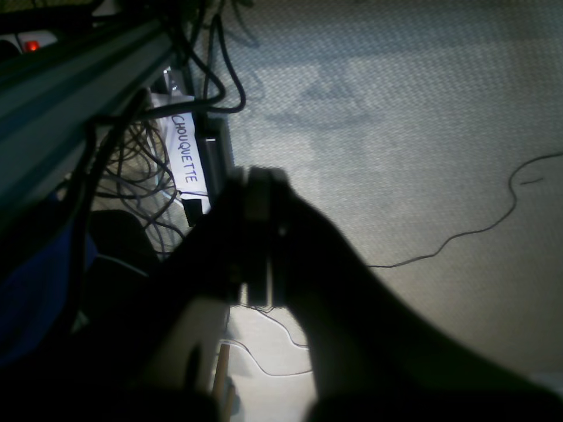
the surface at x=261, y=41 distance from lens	19.1 inches
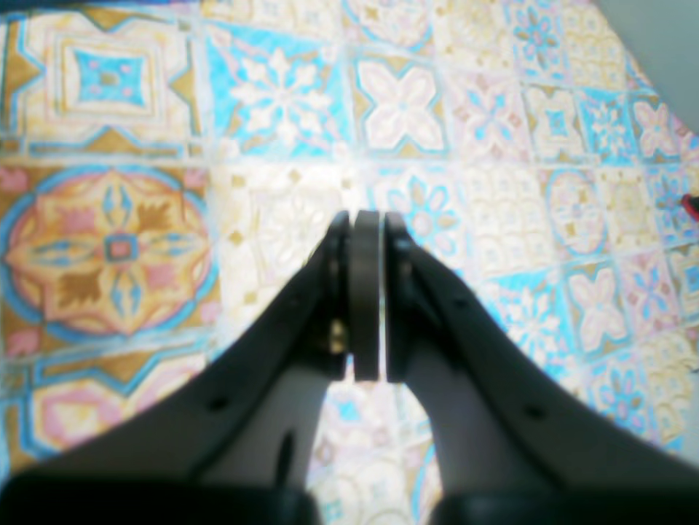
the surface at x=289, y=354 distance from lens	2.8 inches
